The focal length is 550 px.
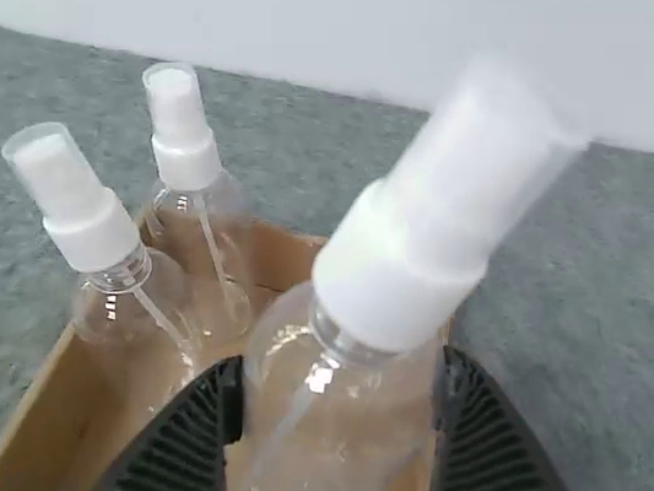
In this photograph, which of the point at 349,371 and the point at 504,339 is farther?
the point at 504,339

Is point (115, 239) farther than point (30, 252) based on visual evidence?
No

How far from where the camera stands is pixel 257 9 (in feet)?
1.297

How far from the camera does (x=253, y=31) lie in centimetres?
40.9

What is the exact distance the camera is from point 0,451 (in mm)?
211

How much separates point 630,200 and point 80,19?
0.421 metres

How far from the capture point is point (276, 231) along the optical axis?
0.918 feet

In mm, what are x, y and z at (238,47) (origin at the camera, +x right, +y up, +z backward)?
(-65, 147, -421)

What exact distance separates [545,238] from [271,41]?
239 mm

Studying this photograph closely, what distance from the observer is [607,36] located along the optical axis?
0.354 metres

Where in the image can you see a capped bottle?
[362,368]

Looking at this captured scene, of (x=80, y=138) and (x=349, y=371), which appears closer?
(x=349, y=371)

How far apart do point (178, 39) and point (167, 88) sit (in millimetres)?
258

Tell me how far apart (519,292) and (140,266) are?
0.710 feet

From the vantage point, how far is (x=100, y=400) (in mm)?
268

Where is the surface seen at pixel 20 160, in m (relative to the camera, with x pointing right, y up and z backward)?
(-0.084, 0.023, -0.159)

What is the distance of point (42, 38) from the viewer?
0.452m

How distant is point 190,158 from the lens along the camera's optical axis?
0.211 meters
